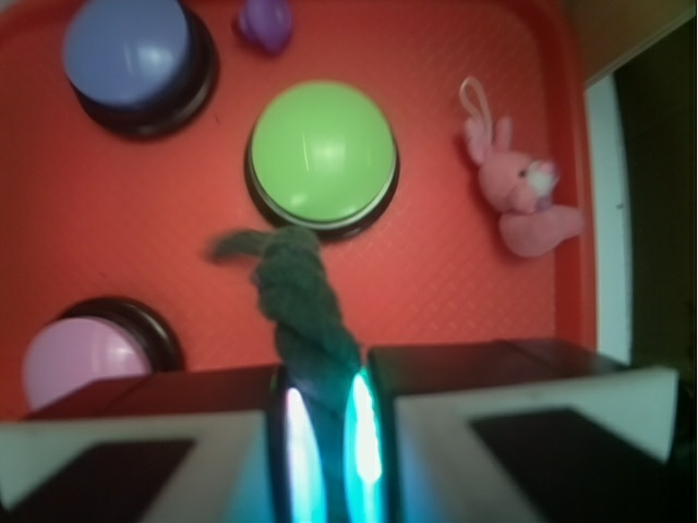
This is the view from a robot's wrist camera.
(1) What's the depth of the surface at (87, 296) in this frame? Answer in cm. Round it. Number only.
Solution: 21
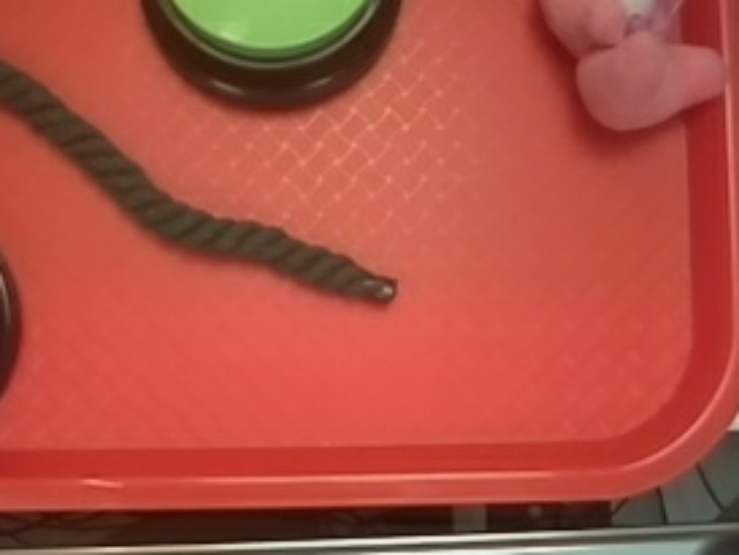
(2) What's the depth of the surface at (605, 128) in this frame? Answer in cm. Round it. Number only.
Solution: 31
